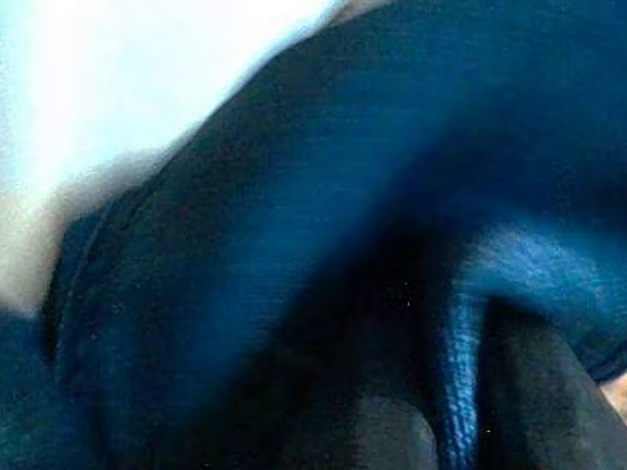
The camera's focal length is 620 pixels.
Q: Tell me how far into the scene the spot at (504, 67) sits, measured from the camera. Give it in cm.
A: 6.9
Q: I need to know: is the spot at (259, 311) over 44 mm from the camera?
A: Yep.
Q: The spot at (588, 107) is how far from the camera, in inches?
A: 2.7
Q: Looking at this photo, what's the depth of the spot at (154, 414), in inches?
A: 3.1
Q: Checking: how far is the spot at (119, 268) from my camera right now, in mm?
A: 88
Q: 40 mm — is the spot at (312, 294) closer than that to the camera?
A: Nope.
